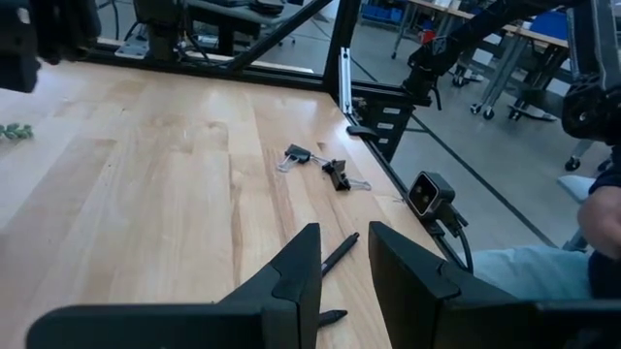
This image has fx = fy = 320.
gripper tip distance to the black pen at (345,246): 8.8 inches
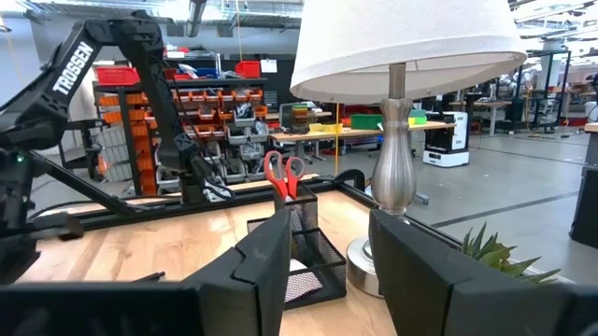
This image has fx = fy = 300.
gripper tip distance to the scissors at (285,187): 16.5 inches
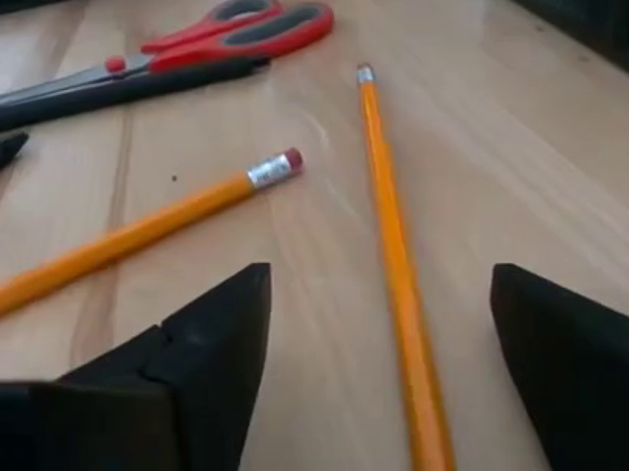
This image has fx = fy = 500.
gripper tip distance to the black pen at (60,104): 7.0 inches
